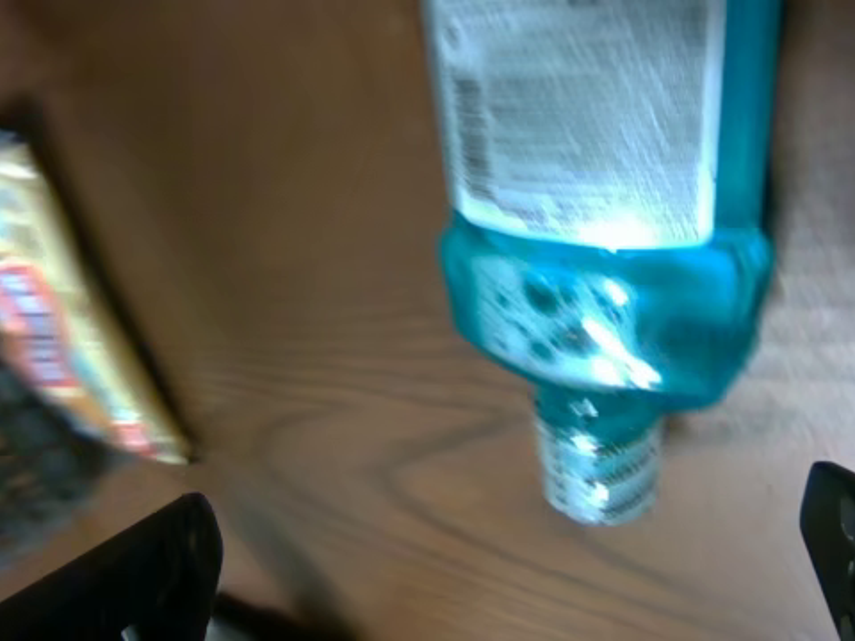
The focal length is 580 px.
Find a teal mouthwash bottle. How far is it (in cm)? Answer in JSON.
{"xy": [602, 95], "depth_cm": 9.9}
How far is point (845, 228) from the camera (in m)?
0.118
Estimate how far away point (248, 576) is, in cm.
46.9
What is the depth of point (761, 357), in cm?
14.0
